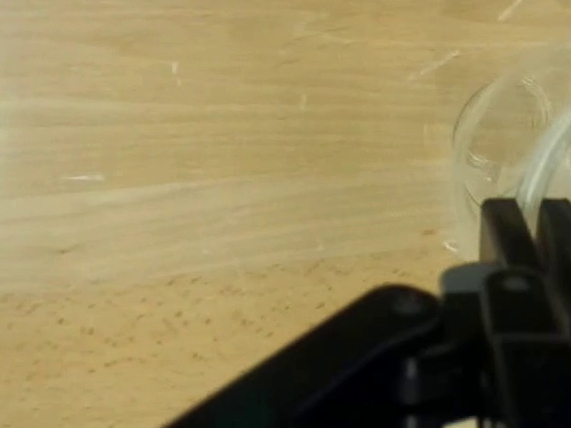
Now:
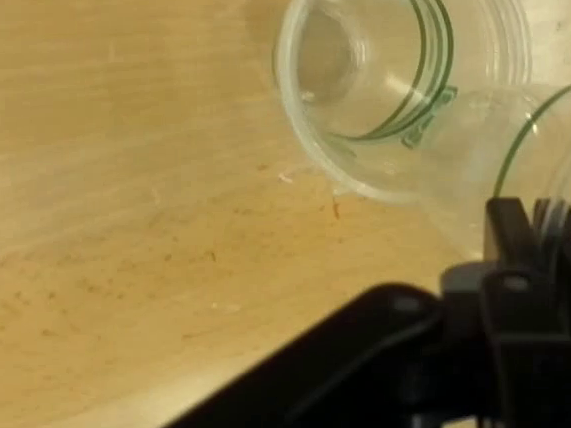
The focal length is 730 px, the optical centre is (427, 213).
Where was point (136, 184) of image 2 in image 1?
[303, 229]
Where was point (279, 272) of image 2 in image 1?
hidden
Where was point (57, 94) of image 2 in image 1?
[248, 133]
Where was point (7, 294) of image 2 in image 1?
[170, 312]
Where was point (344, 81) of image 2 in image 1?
[526, 157]
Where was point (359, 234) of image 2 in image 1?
hidden
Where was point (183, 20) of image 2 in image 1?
[374, 77]
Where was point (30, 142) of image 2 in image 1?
[216, 174]
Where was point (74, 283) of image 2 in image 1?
[229, 314]
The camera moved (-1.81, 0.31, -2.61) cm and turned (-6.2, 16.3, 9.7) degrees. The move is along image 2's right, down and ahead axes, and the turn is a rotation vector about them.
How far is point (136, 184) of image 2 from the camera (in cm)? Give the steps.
In image 1: (303, 229)
Lens distortion: small
With the camera's turn undone = (303, 229) rotated by (6.2, -16.3, -9.7) degrees = (70, 189)
Disparity in x = 70 - 136 = -66 px
Pixels from centre = 70 - 427 = -357 px
Depth = (focal length * move right - pixels from centre * move ahead) / disparity = (730 * (-1.81) - (-357) * (-2.61)) / (-66) = (-1321.3 - 931.77) / (-66) = -2253.07 / (-66) = 34.1 cm
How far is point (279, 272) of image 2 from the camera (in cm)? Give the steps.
In image 1: hidden, so can't triangulate
Depth ≈ 38.0 cm
